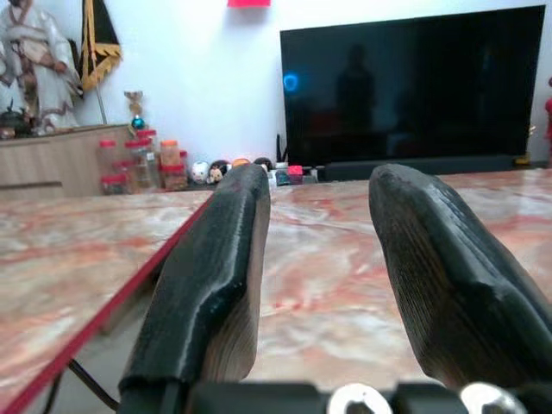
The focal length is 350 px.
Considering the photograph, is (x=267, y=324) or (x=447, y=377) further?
(x=267, y=324)

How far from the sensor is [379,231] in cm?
9.4

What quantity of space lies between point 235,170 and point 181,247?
3.2cm

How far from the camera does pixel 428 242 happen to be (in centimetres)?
6.4

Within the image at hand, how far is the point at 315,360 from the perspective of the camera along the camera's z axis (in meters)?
0.303

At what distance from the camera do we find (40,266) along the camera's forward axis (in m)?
0.557

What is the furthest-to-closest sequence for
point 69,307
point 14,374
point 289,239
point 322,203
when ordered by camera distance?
point 322,203 > point 289,239 > point 69,307 > point 14,374

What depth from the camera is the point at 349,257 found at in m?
0.500

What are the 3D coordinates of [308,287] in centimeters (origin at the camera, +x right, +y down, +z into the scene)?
(4.3, 10.9, 42.9)

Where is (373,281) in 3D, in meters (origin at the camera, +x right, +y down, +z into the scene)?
(0.125, 0.102, 0.431)

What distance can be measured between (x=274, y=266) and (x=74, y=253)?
0.371 metres

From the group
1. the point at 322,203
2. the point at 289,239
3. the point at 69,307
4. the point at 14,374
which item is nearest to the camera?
the point at 14,374

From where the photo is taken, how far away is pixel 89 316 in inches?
16.14

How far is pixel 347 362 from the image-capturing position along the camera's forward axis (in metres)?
0.296

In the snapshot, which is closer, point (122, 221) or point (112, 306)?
point (112, 306)

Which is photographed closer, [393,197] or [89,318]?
[393,197]

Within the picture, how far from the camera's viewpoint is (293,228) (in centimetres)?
62.4

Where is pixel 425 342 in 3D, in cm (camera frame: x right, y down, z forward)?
(3.0, 2.8, 6.7)

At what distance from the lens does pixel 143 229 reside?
0.724m

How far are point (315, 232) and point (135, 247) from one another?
322mm

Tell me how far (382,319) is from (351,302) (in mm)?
45

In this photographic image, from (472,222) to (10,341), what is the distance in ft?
1.536
